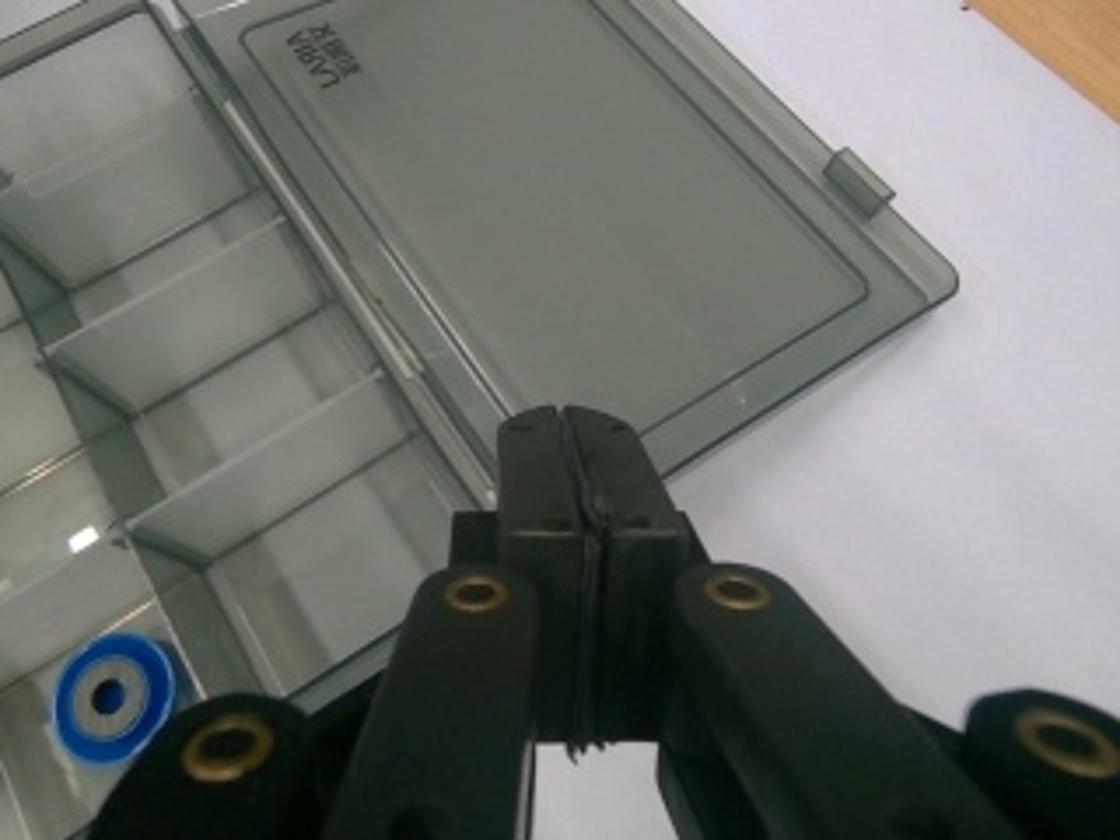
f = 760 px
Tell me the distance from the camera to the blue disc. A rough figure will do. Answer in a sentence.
From where the picture was taken, the blue disc is about 179 millimetres away.
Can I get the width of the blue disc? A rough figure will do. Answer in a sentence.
The real width of the blue disc is roughly 29 millimetres.
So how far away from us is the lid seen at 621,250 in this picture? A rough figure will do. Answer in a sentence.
Looking through the camera, the lid seen at 621,250 is about 220 millimetres away.
